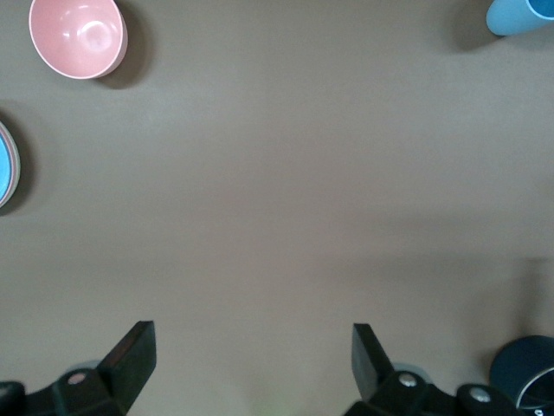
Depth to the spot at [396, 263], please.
22.7 in
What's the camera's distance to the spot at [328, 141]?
21.3 in
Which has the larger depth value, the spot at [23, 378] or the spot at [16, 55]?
The spot at [23, 378]
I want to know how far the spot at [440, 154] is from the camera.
21.3 in
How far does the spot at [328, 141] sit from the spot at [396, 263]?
9.4 in
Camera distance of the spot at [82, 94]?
21.5 in
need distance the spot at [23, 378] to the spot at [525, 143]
39.6 in
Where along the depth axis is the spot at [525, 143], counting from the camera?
20.9 in
